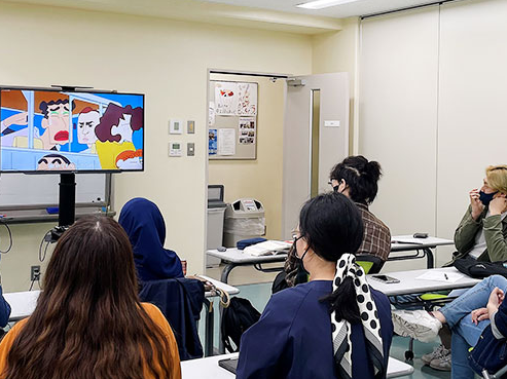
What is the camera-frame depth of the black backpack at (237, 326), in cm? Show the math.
Edges: (252, 305), (224, 348)
True size across the line of sight ≈ 23.4 cm
Size in the image = √((252 − 224)² + (348 − 305)²) = 51 px
Focal length ≈ 730 px
Depth = focal length × true size / size in the image = 730 × 23.4 / 51 = 334.9 cm
